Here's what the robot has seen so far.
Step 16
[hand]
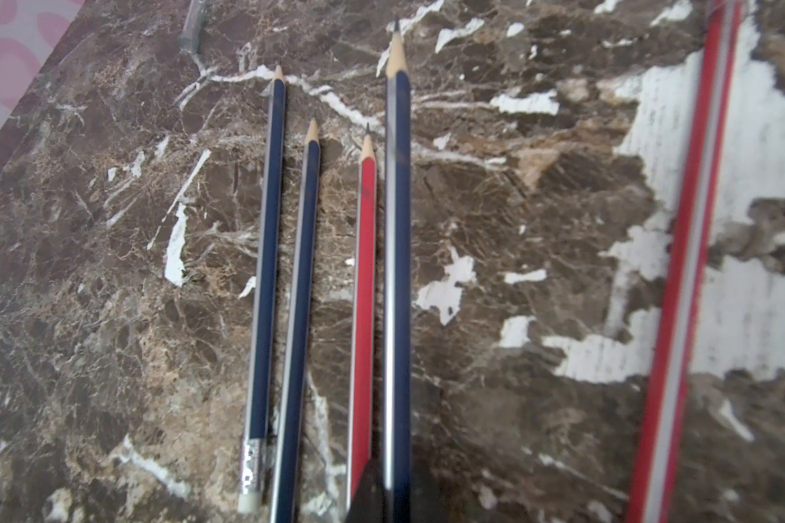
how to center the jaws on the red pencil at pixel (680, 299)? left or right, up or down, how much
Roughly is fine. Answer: 0.07 metres right and 0.04 metres up to line up with the red pencil at pixel (680, 299).
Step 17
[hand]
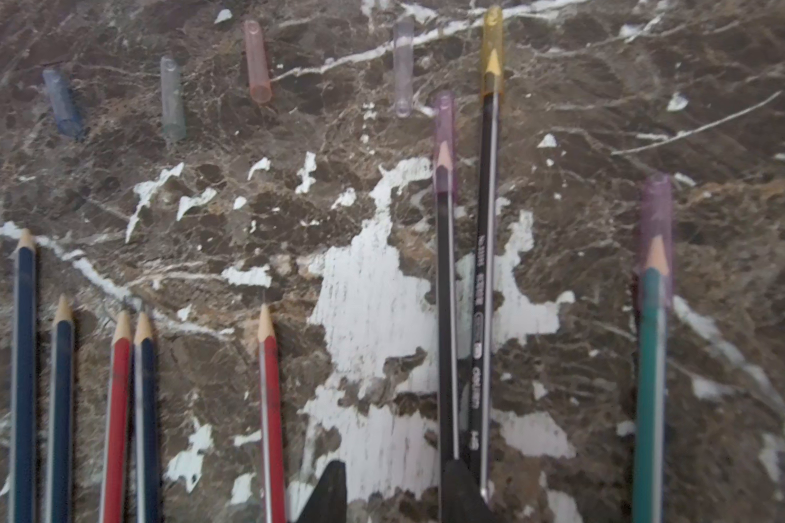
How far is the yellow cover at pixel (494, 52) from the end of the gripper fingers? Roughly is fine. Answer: About 0.16 metres.
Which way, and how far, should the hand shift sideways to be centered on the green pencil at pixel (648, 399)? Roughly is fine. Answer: It comes to 0.08 metres right.
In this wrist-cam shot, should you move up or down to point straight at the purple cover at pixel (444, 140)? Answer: Head up to aim at the purple cover at pixel (444, 140).
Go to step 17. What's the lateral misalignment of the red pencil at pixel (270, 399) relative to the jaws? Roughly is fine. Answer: Something like 0.05 metres left.
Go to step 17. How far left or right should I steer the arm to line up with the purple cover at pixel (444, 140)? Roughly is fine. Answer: For the purple cover at pixel (444, 140): 0.02 metres right.
